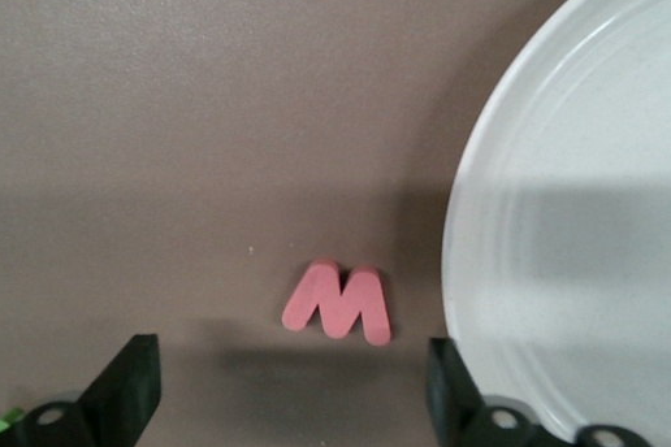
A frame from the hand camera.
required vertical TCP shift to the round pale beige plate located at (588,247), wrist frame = up: 3.7 cm
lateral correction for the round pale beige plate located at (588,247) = right: 9.1 cm
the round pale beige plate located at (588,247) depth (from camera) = 15.6 cm
